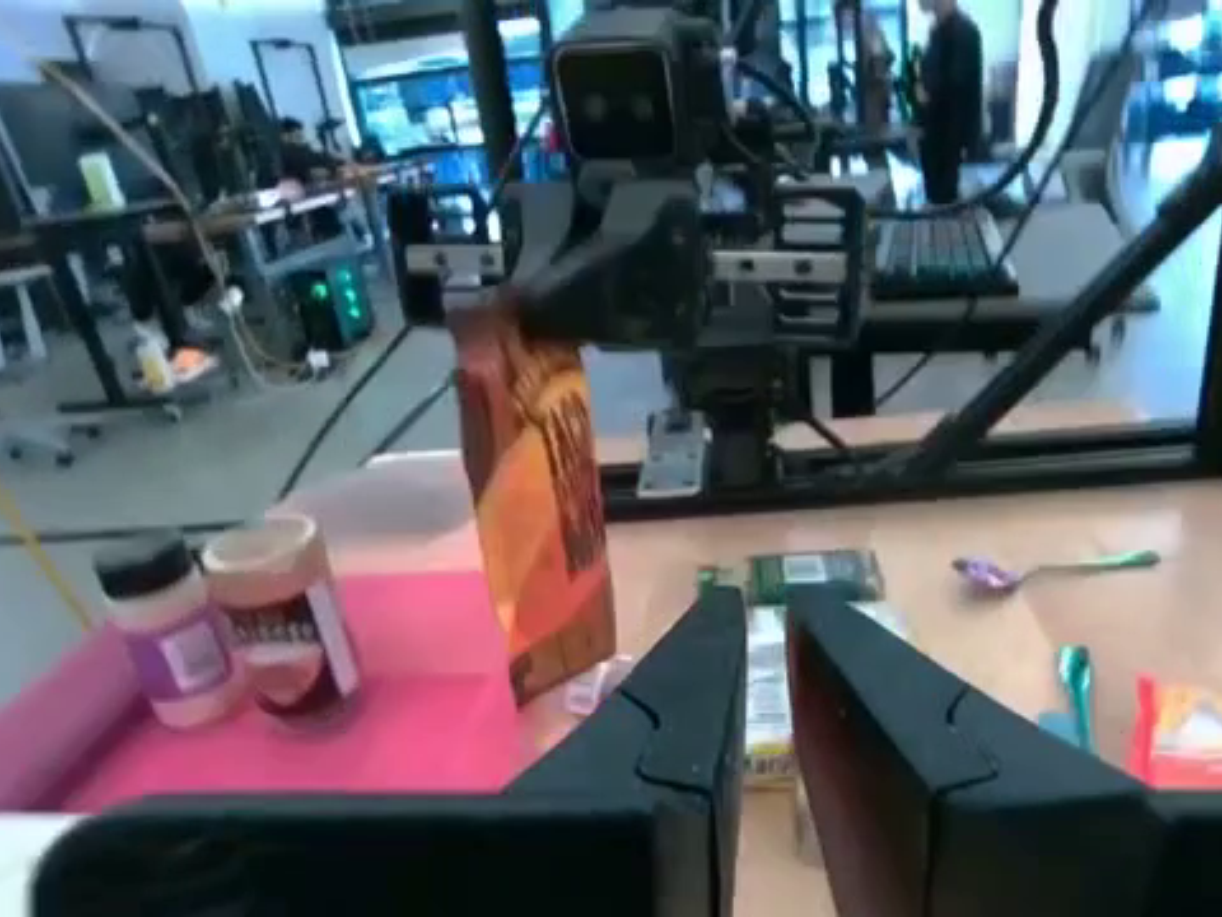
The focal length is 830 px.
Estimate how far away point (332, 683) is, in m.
0.46
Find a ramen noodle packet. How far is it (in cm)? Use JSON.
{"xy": [1213, 742], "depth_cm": 34.3}
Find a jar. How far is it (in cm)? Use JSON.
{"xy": [166, 620], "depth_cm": 45.0}
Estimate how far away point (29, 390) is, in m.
3.77
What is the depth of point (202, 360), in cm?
396.9
